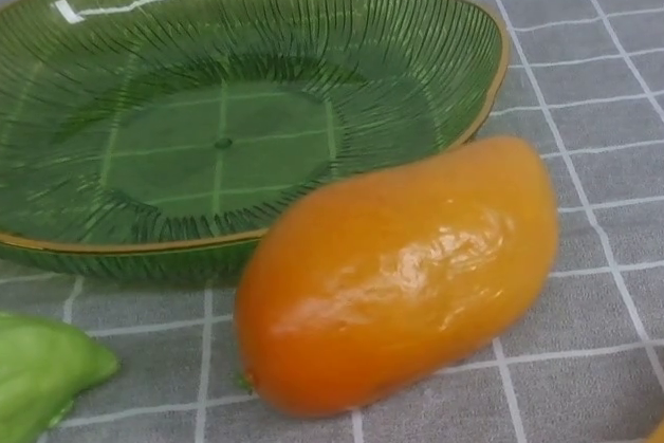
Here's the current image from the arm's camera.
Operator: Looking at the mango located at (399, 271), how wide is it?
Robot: 2.5 in
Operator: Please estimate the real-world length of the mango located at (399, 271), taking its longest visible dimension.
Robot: 4.2 in
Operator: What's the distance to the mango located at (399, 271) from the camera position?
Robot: 10.6 in
